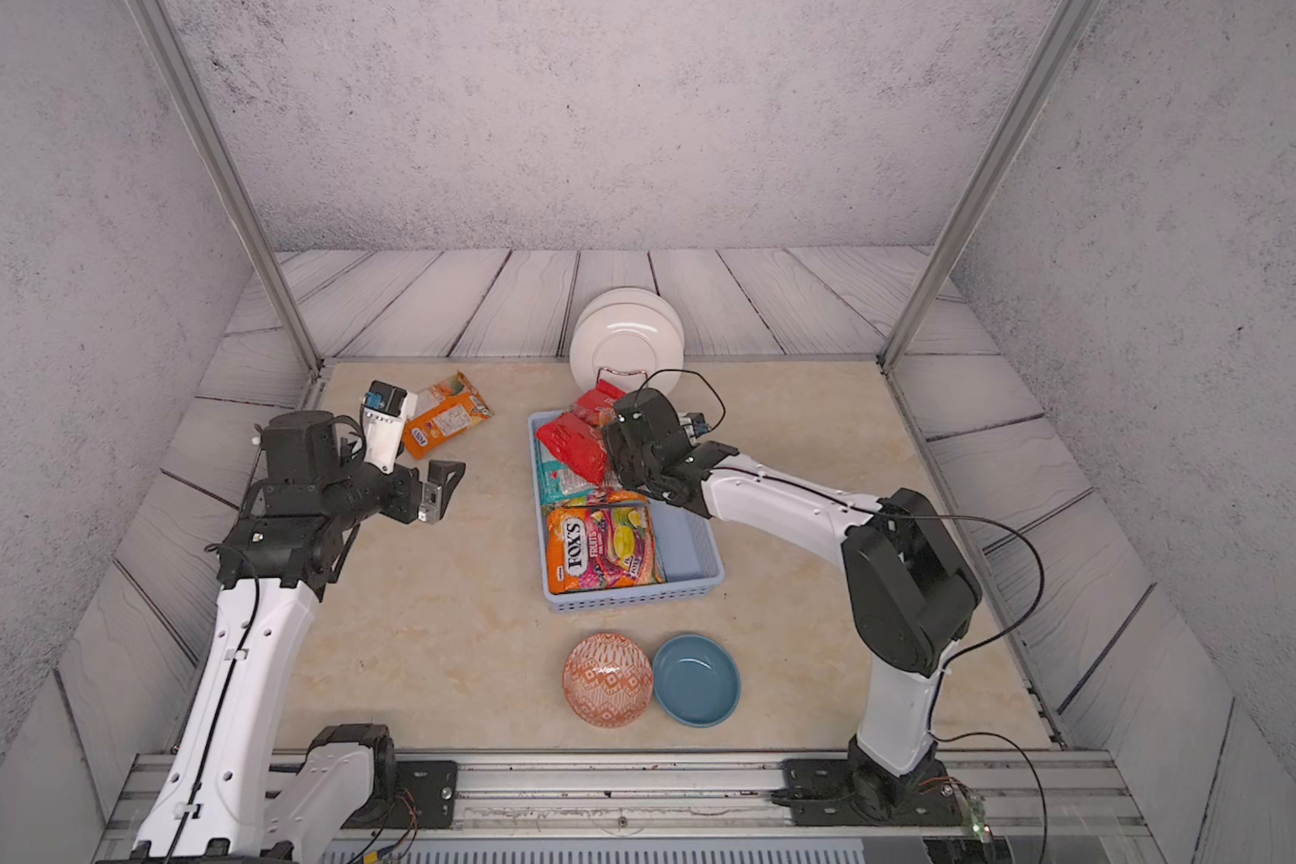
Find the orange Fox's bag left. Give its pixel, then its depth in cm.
(590, 547), 89.5 cm
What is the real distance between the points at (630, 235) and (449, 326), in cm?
40.0
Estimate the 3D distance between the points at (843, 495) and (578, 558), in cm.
42.5
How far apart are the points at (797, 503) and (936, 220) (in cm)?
73.3
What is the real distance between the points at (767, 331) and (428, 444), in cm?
69.7
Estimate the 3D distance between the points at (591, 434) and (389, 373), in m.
0.52
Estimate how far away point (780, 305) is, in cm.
117.3
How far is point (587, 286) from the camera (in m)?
1.13
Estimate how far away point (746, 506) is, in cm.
61.9
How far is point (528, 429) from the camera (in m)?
1.01
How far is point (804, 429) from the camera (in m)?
1.12
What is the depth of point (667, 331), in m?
1.05
